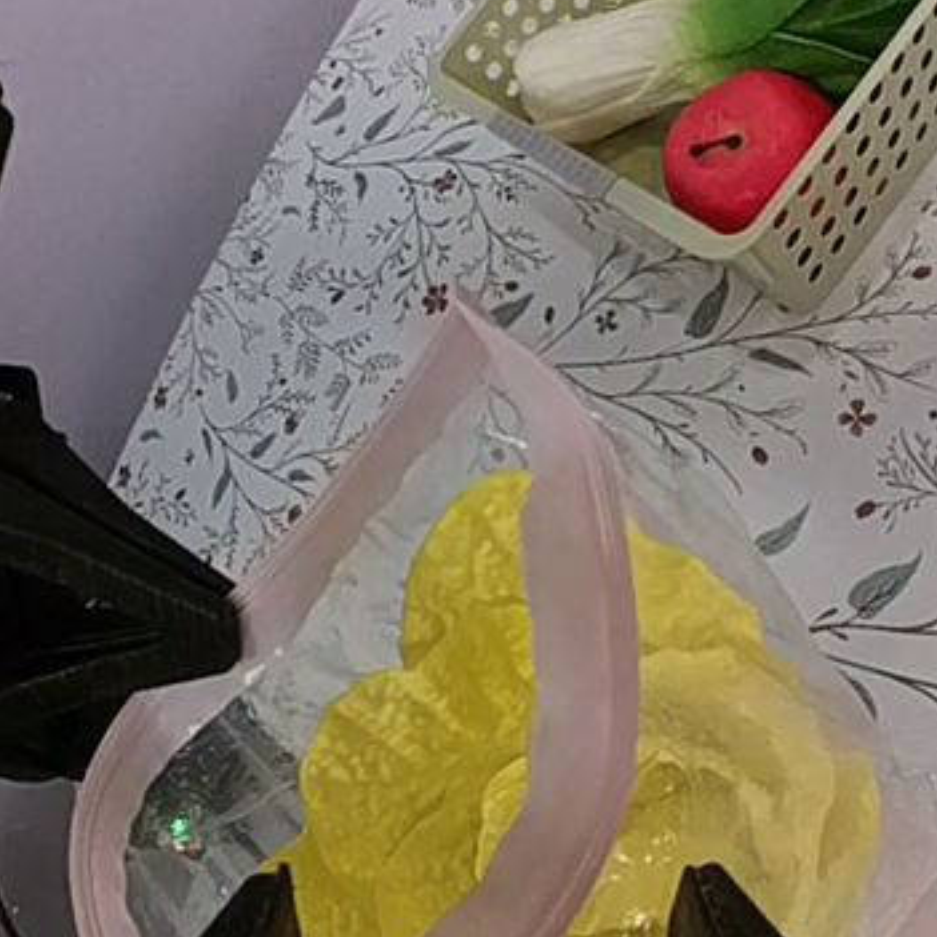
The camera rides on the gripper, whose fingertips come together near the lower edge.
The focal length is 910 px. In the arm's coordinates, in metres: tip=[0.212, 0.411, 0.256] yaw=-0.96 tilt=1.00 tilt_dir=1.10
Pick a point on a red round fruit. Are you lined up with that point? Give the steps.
Red round fruit: pixel (743, 140)
Where the gripper would land if lowered straight down: (901, 803)
Error right in the image ~ -0.004 m
Error up in the image ~ 0.237 m
Image right, in the arm's axes = (cos(yaw), sin(yaw)) = (cos(-0.96), sin(-0.96)) = (0.574, -0.819)
Image up, in the arm's axes = (-sin(yaw), cos(yaw)) = (0.819, 0.574)
Move = error right * image right + error up * image up = -0.004 * (0.574, -0.819) + 0.237 * (0.819, 0.574) = (0.192, 0.139) m
New position = tip + move = (0.212, 0.411) + (0.192, 0.139) = (0.404, 0.550) m
Length of the move = sqrt(0.192**2 + 0.139**2) = 0.237 m
Lined up (within 0.02 m)? 0.237 >= 0.02, so no
